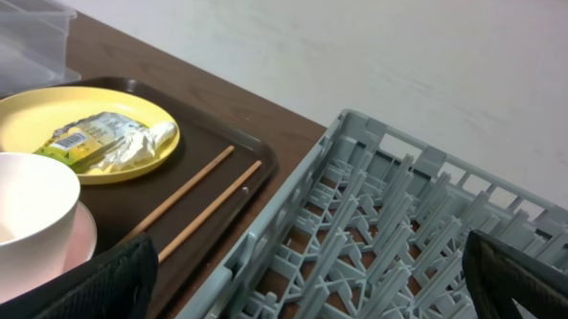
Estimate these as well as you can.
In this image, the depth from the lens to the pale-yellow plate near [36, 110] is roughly 35.9 centimeters.
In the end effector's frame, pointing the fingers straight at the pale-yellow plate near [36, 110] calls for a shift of 31.3 centimeters left and 4.0 centimeters down.
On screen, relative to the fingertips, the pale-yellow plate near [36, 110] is higher.
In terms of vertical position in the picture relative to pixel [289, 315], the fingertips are further up.
